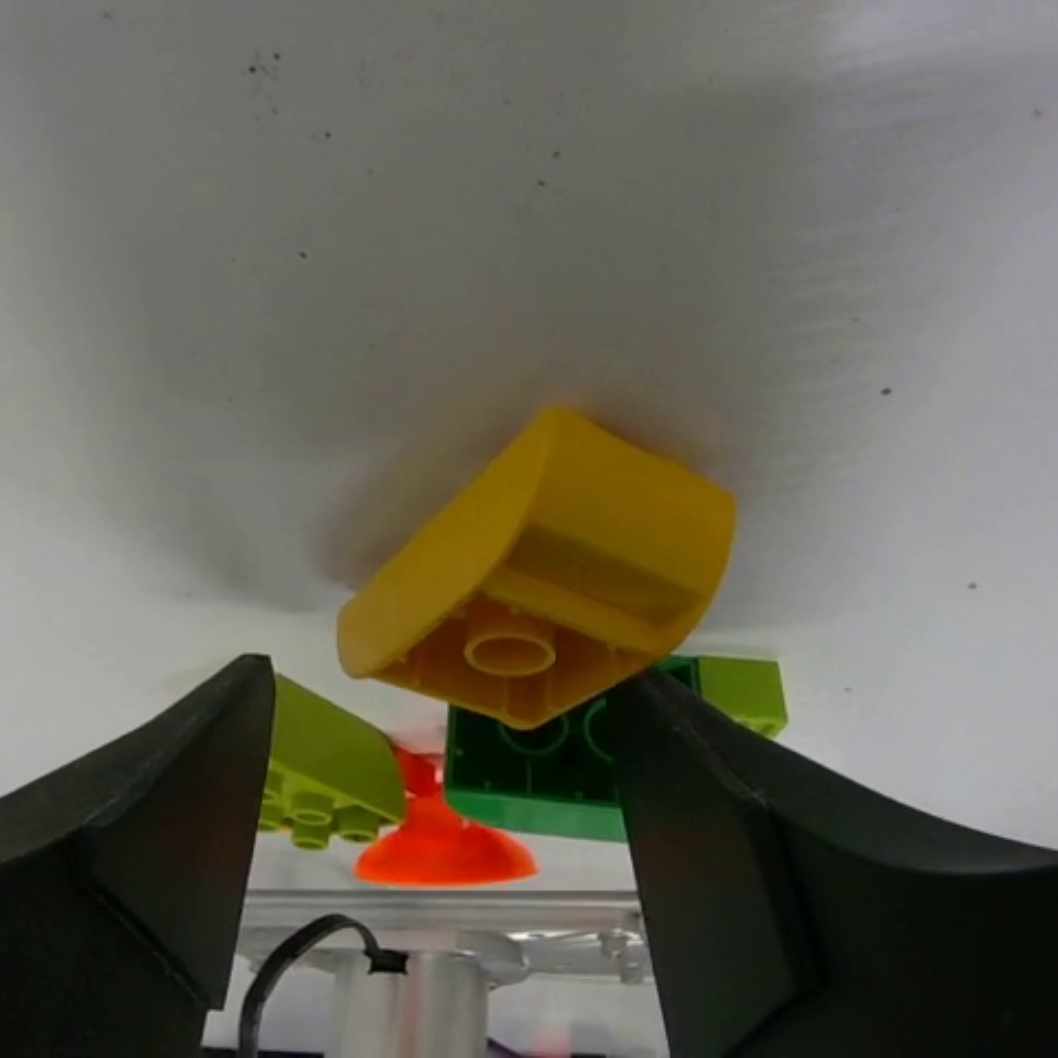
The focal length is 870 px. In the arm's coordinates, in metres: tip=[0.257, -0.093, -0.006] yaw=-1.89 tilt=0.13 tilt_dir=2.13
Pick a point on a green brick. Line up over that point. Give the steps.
Green brick: pixel (538, 761)
Where the gripper would land: (444, 603)
Offset right in the image ≈ 0.019 m
Offset up in the image ≈ -0.015 m
Image right, in the arm's axes = (cos(yaw), sin(yaw)) = (cos(-1.89), sin(-1.89)) = (-0.314, -0.949)
Image up, in the arm's axes = (-sin(yaw), cos(yaw)) = (0.949, -0.314)
Move = offset right × image right + offset up × image up = 0.019 × (-0.314, -0.949) + (-0.015) × (0.949, -0.314) = (-0.020, -0.013) m
New position = tip + move = (0.257, -0.093) + (-0.020, -0.013) = (0.237, -0.106) m
Length of the move = √((-0.020)² + (-0.013)²) = 0.024 m
Already lined up (within 0.02 m)? 0.024 ≥ 0.02, so no
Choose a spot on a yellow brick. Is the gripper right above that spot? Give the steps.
Yellow brick: pixel (549, 563)
Where the gripper would land: (444, 603)
Offset right in the image ≈ 0.015 m
Offset up in the image ≈ 0.043 m
Image right, in the arm's axes = (cos(yaw), sin(yaw)) = (cos(-1.89), sin(-1.89)) = (-0.314, -0.949)
Image up, in the arm's axes = (-sin(yaw), cos(yaw)) = (0.949, -0.314)
Move = offset right × image right + offset up × image up = 0.015 × (-0.314, -0.949) + 0.043 × (0.949, -0.314) = (0.036, -0.028) m
New position = tip + move = (0.257, -0.093) + (0.036, -0.028) = (0.293, -0.121) m
Length of the move = √(0.036² + (-0.028)²) = 0.046 m
Lined up (within 0.02 m)? 0.046 ≥ 0.02, so no
